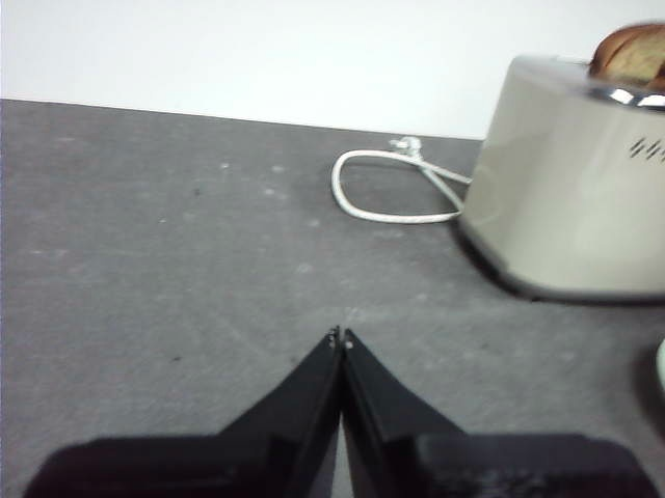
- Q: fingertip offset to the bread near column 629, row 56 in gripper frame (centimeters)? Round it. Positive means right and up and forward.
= [24, 8, 30]
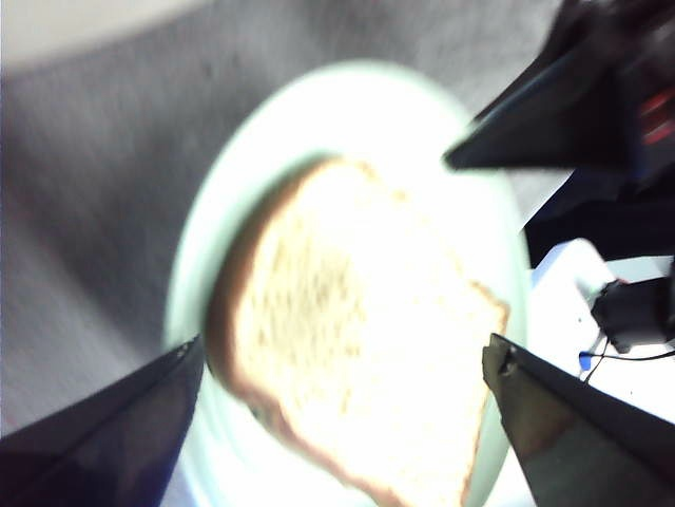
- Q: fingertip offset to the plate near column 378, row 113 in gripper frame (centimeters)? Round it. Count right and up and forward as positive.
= [2, 5, 13]
